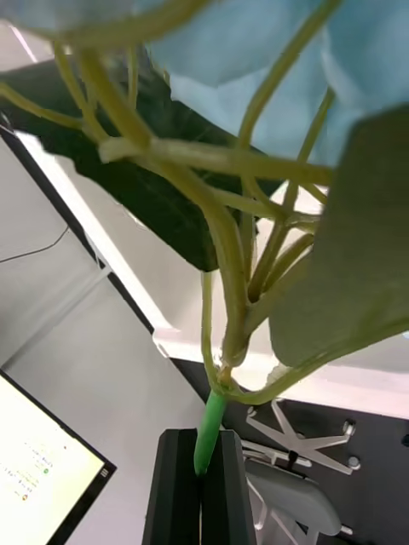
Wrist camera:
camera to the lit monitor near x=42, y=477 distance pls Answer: 1055 millimeters
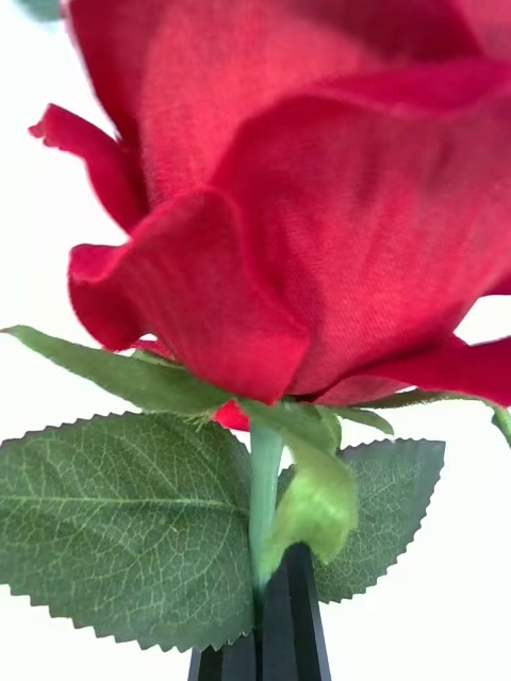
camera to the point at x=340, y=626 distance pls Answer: 315 millimeters
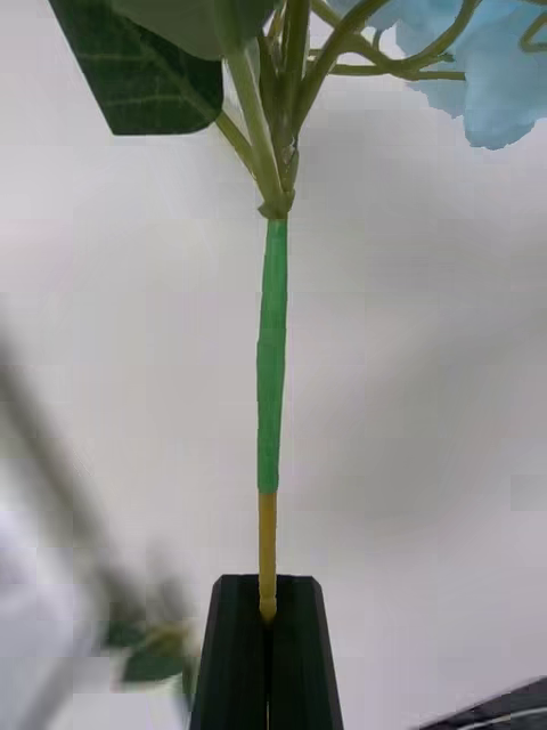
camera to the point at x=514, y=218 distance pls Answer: 249 millimeters
